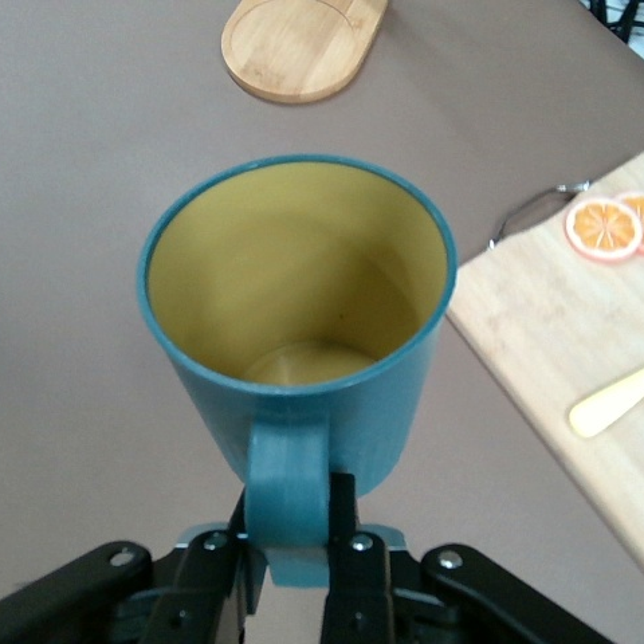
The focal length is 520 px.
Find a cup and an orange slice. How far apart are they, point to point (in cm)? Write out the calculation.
Cup: pixel (297, 274), depth ≈ 17.7 cm
Orange slice: pixel (604, 228), depth ≈ 41.4 cm
Offset in the image plane ≈ 23.8 cm
Depth offset = 41.4 − 17.7 = 23.7 cm
Distance = √(offset in the image plane² + depth offset²) = √(23.8² + 23.7²) = 33.6 cm
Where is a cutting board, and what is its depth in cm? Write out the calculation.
Location: (291, 50)
Opposite edges: (223, 51), (366, 51)
Apparent span = 366 − 223 = 143 px
Actual span ≈ 13.7 cm
Distance from the camera = focal length × actual span ÷ apparent span = 520 × 13.7 ÷ 143 = 49.8 cm
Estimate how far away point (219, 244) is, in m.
0.153
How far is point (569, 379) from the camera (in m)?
0.379
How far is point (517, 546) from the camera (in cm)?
35.4
